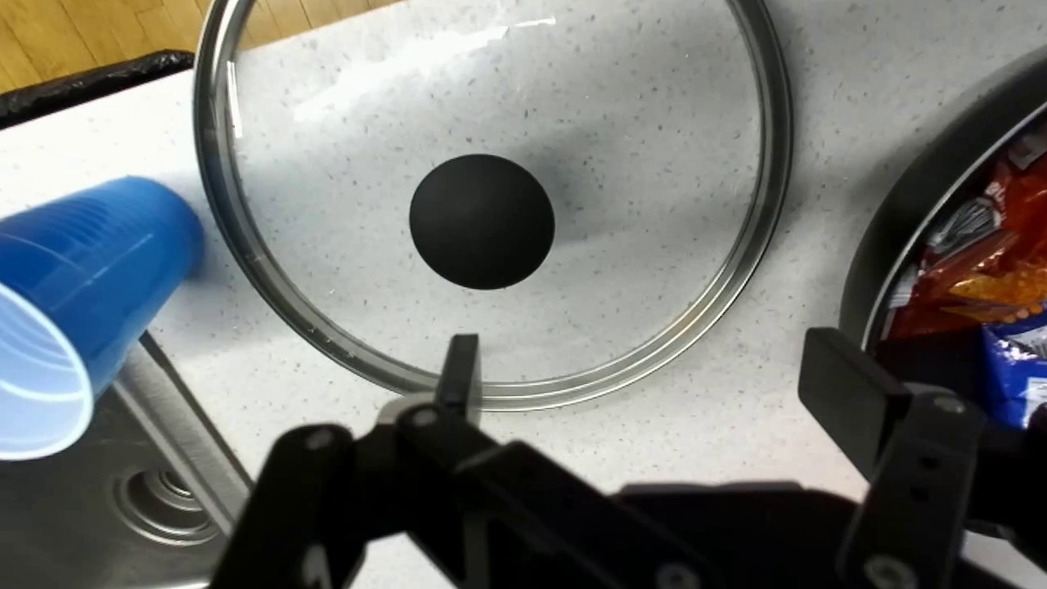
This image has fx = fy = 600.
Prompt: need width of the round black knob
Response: 58 millimeters

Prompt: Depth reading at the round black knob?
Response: 235 millimeters

